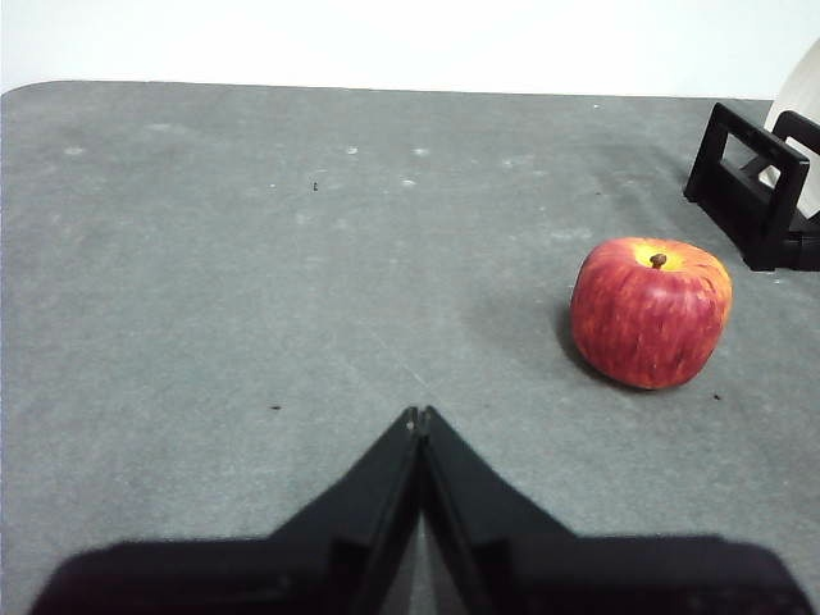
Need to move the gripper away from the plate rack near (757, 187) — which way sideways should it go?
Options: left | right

left

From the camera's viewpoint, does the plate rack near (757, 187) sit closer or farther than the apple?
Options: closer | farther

farther

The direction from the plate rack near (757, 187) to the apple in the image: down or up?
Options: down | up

down

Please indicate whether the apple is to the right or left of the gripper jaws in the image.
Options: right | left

right

